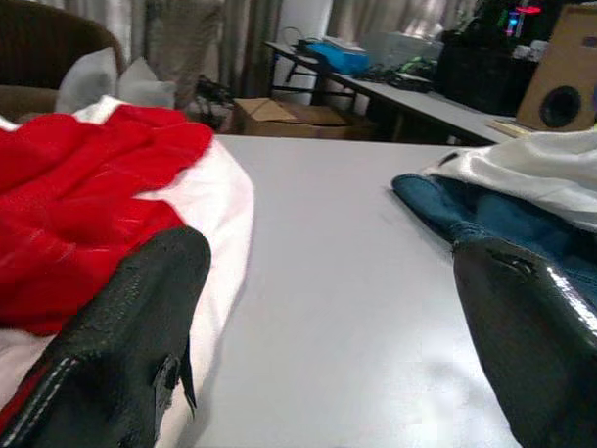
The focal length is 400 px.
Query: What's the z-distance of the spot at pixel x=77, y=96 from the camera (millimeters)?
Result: 1062
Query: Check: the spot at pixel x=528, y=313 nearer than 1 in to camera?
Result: Nope
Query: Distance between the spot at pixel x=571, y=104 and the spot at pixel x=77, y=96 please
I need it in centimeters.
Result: 133.4
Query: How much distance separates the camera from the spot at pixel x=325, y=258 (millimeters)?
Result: 342
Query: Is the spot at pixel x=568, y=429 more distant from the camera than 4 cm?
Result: Yep
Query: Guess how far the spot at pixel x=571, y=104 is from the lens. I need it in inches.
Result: 43.2
